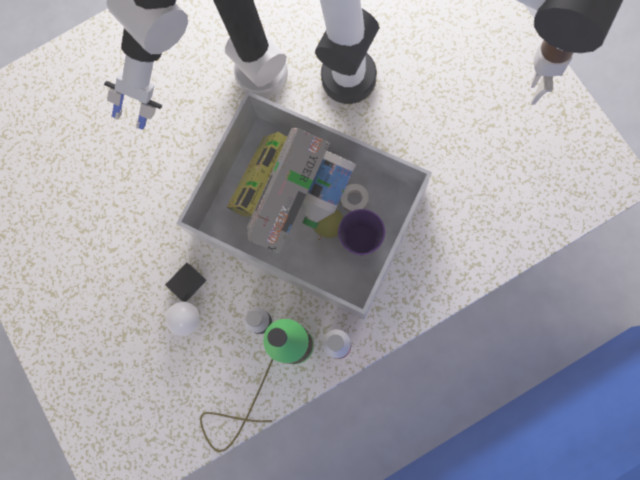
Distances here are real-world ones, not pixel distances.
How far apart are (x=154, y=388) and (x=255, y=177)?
0.470 m

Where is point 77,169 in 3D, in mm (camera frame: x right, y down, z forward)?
(-524, -152, 1445)

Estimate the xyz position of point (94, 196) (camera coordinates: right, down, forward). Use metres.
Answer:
(-0.483, -0.093, 1.430)

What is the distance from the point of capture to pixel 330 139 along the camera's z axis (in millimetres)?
1349

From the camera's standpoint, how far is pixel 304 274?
1366mm

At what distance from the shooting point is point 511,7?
145.6cm

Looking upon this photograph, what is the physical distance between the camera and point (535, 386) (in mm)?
1870

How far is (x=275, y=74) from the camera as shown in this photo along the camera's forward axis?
139.4cm

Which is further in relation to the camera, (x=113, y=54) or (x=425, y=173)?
(x=113, y=54)

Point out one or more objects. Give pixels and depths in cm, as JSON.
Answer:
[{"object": "ball", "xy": [182, 318], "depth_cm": 130.0}]

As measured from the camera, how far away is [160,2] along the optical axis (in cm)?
101.0

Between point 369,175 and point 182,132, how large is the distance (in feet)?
1.364

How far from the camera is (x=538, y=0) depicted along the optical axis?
0.844 meters

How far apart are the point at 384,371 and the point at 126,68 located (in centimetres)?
115.3

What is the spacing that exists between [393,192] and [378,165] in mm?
68

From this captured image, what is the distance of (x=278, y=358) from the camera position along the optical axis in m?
1.141

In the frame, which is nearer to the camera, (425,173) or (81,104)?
(425,173)

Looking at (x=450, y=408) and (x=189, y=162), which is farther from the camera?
(x=450, y=408)
